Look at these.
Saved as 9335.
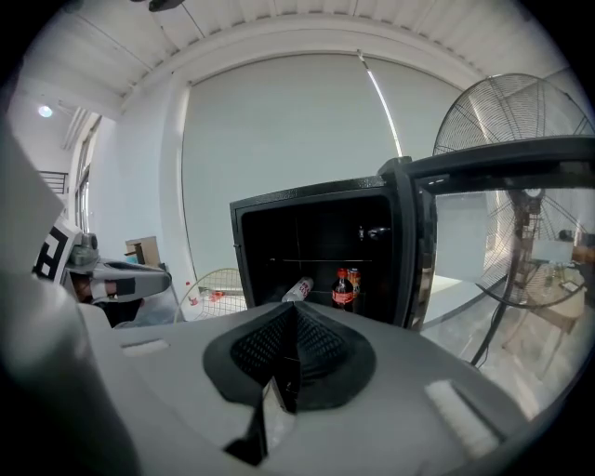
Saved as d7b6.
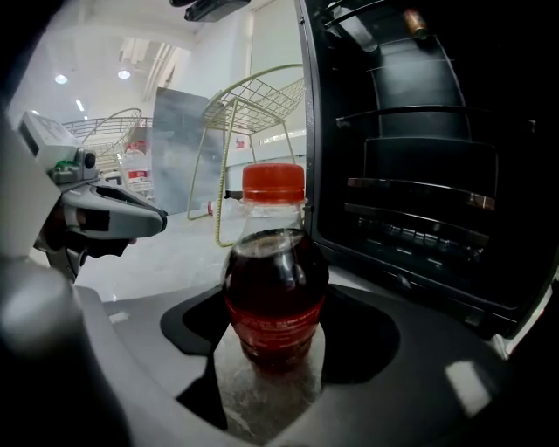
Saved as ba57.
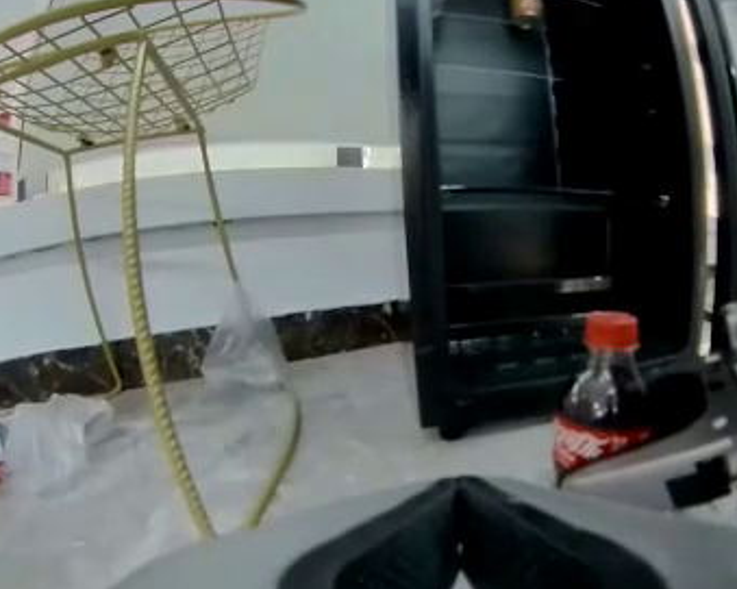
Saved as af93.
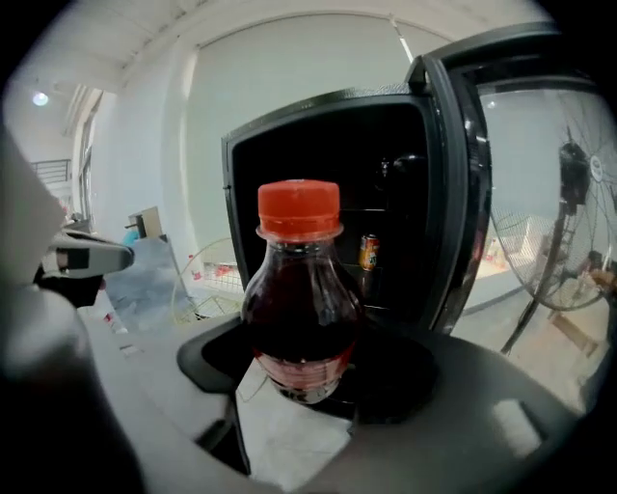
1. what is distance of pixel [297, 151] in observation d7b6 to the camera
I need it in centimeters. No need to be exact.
62
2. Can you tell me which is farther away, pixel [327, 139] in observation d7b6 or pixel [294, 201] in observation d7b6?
pixel [327, 139] in observation d7b6
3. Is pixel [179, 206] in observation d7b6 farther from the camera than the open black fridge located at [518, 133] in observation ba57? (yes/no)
Yes
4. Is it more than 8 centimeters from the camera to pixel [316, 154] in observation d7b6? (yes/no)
Yes
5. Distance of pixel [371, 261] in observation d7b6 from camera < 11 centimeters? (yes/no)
No
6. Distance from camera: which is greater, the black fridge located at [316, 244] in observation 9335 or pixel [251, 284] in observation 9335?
black fridge located at [316, 244] in observation 9335
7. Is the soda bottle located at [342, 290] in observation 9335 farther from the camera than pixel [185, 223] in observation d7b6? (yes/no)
No
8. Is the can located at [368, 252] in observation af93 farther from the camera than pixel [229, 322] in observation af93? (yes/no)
Yes
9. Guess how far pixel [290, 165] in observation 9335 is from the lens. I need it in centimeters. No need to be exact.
91
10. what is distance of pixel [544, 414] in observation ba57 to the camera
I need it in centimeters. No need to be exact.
32
